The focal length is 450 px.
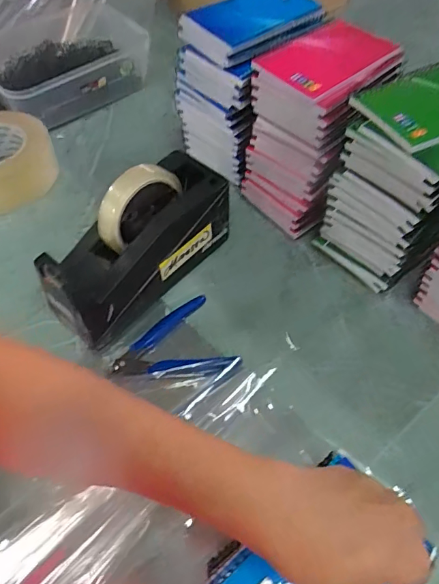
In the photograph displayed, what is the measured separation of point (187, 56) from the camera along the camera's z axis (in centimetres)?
50.1

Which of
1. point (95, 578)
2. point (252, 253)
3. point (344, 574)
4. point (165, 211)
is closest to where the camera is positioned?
point (344, 574)

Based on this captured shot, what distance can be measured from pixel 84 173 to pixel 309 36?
31.3 cm

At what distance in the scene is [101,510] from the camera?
35.9 cm

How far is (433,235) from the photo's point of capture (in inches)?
16.86

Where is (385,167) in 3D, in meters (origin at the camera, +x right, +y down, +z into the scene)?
(0.145, -0.110, 0.395)

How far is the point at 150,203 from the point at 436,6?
103.2cm

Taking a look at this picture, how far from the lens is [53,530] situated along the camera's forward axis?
1.161 feet

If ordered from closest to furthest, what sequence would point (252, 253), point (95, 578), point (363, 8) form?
point (95, 578) < point (252, 253) < point (363, 8)

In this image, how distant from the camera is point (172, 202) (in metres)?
0.443

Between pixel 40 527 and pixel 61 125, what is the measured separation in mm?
525

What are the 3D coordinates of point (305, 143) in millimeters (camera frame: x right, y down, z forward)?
(87, -151, 458)

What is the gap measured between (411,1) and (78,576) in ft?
3.993

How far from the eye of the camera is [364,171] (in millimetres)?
414

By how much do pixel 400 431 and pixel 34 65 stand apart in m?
0.723

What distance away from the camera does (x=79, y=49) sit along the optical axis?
0.720 metres

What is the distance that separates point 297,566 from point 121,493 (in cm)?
18.6

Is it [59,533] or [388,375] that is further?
[388,375]

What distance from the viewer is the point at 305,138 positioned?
45.0cm

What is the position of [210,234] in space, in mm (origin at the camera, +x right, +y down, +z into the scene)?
(-9, -62, 486)

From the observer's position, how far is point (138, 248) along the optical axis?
0.424m

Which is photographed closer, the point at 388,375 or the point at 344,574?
the point at 344,574

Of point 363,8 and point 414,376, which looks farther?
point 363,8
